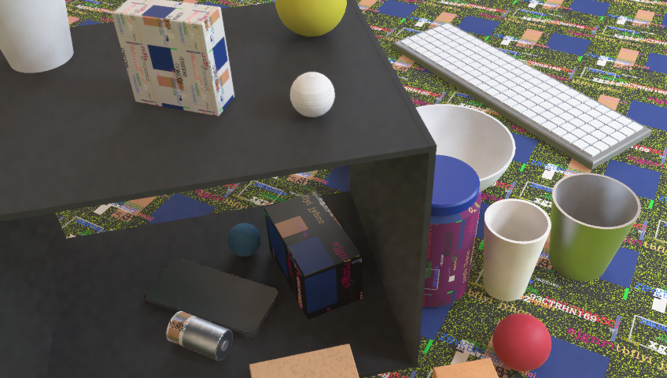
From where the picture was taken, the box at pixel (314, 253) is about 68.5 cm away.
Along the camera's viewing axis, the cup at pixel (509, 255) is 67.0 cm out.
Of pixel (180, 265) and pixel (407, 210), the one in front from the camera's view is pixel (407, 210).
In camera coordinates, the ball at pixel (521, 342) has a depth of 62.4 cm.
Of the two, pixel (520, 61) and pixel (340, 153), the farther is pixel (520, 61).
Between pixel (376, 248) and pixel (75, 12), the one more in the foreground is pixel (376, 248).
